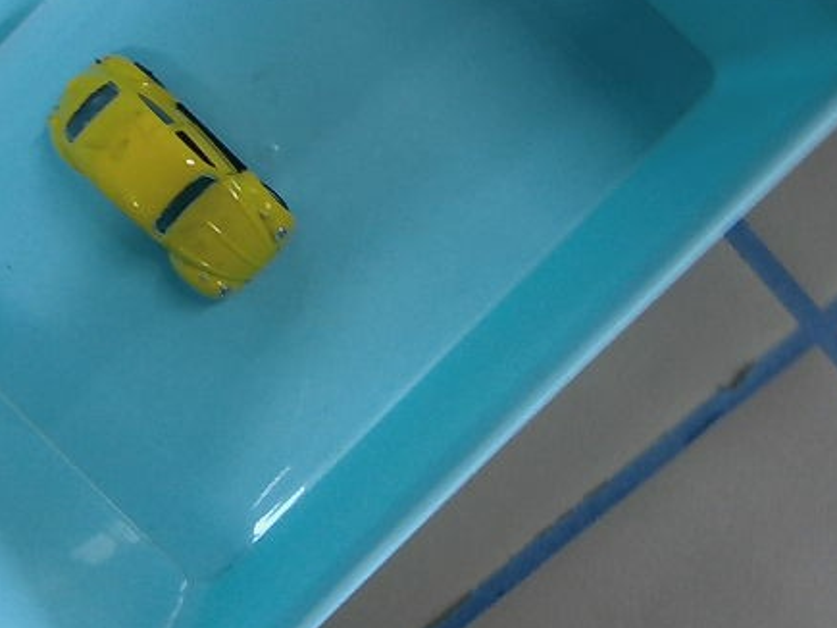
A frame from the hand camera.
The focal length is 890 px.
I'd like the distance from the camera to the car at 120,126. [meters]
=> Approximately 0.336 m.
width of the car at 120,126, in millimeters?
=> roughly 46 mm
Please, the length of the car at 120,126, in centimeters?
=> I make the car at 120,126 about 10.7 cm.
